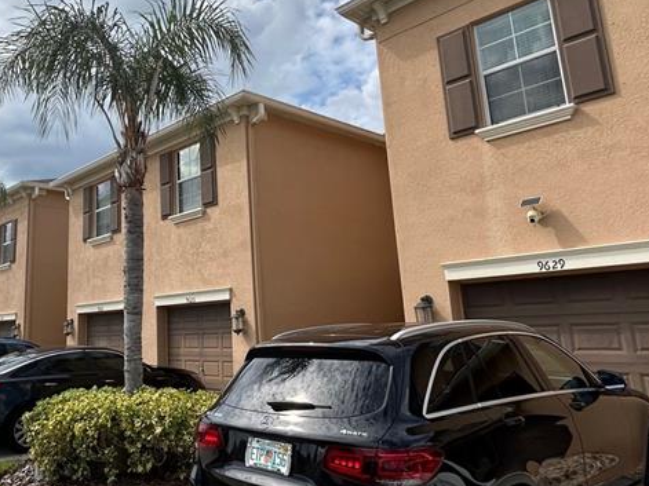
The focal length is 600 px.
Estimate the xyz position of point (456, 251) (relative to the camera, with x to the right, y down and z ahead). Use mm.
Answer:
(1712, 80, 8862)

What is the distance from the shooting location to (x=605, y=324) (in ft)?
26.4

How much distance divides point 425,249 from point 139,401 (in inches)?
182

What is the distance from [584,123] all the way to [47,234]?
53.6 ft

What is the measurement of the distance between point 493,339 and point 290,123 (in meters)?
8.54

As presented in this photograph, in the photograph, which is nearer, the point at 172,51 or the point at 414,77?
the point at 172,51

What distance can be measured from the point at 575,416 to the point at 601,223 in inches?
145

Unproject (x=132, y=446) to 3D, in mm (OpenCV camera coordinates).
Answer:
(-2067, 2158, 6257)

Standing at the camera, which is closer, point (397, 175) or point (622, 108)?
point (622, 108)

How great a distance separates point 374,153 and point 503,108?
5.74 metres

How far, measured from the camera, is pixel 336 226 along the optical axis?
42.4ft

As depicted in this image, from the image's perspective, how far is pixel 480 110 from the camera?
8.83 meters

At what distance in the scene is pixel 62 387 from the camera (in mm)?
8873

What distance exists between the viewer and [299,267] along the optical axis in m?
11.9

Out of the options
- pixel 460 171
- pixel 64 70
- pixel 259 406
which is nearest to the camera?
pixel 259 406

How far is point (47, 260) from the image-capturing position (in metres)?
18.6

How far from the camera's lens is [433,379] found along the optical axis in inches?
147

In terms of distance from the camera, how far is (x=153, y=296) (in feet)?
43.0

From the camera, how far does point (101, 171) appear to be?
1537cm

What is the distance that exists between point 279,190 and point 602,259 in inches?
228

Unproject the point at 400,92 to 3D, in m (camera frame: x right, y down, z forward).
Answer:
(1.08, -2.35, 9.60)

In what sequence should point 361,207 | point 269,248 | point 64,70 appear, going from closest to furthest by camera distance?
point 64,70, point 269,248, point 361,207

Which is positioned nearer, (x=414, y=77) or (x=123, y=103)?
(x=123, y=103)
